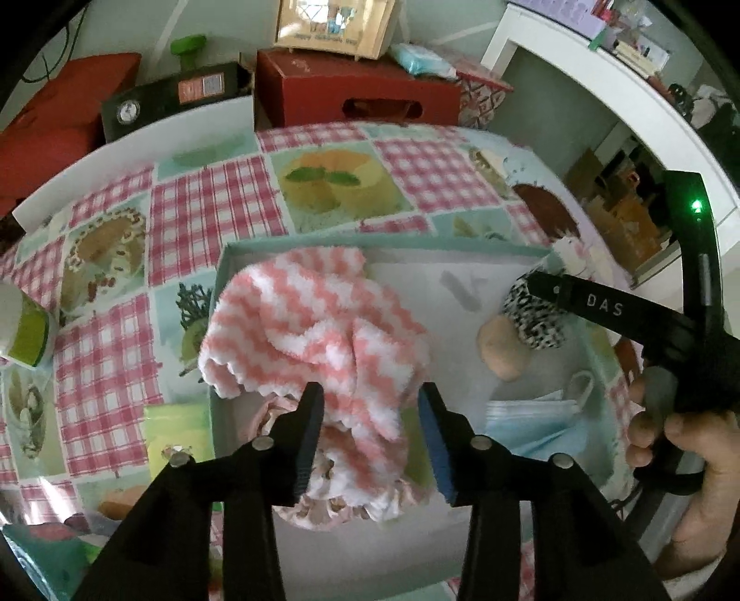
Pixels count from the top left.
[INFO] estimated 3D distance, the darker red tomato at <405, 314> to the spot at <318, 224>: not in this picture
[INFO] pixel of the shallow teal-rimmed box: <369, 242>
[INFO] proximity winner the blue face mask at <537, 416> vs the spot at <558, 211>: the blue face mask at <537, 416>
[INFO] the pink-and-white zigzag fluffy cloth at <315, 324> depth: 0.15 m
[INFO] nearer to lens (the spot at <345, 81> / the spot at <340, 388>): the spot at <340, 388>
